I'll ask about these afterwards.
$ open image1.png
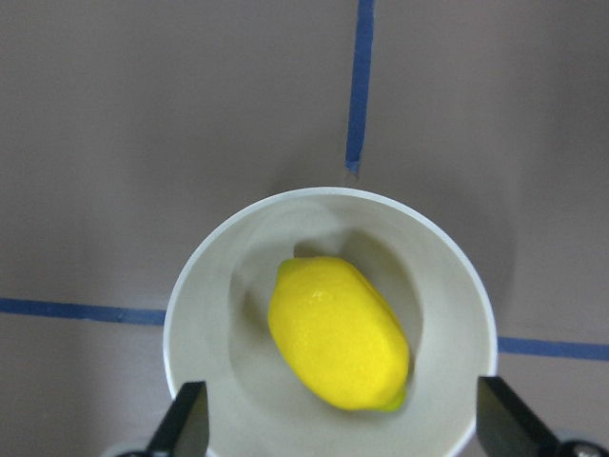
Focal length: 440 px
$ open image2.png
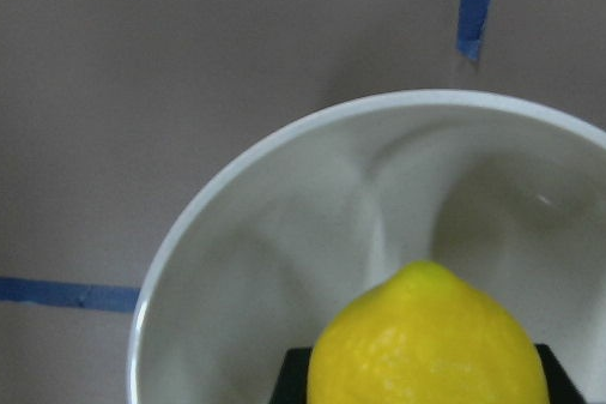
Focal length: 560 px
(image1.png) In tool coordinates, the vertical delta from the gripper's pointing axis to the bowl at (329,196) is 6.7 cm up.
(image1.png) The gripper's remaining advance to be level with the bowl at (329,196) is 4.1 cm.
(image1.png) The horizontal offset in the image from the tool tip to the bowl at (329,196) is 0.2 cm to the left.
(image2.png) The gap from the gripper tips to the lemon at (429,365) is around 4.4 cm.
